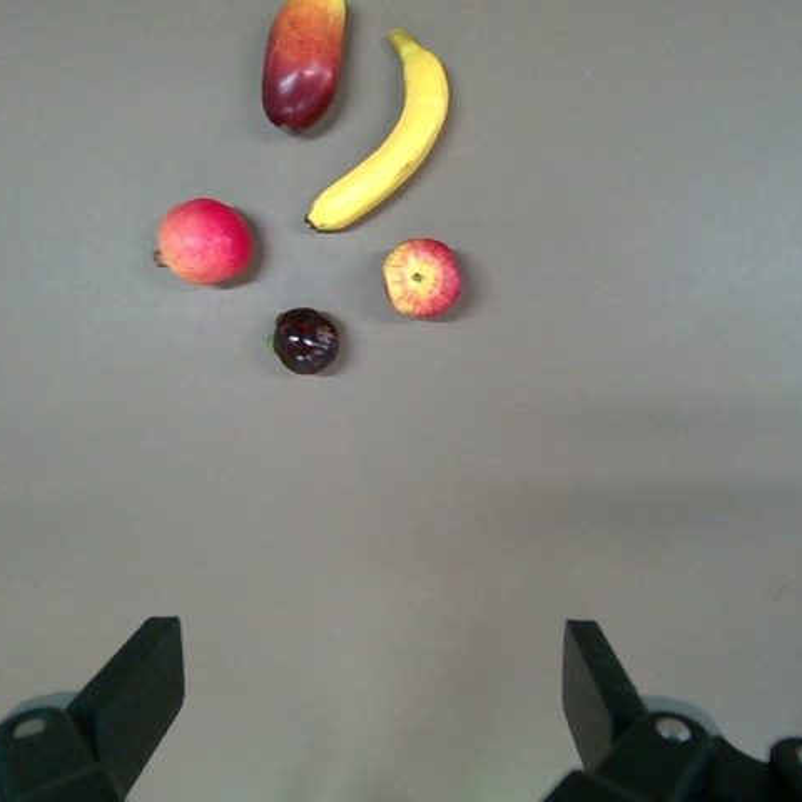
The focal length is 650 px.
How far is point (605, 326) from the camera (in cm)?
60.6
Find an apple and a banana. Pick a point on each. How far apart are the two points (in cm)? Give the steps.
Apple: pixel (420, 271), depth ≈ 55.0 cm
Banana: pixel (353, 196), depth ≈ 57.1 cm
Difference in the image plane ≈ 9.2 cm
Depth difference = 57.1 - 55.0 = 2.1 cm
Distance = sqrt(difference in the image plane^2 + depth difference^2) = sqrt(9.2^2 + 2.1^2) = 9.4 cm
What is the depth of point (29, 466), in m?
0.657
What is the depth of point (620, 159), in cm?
58.7
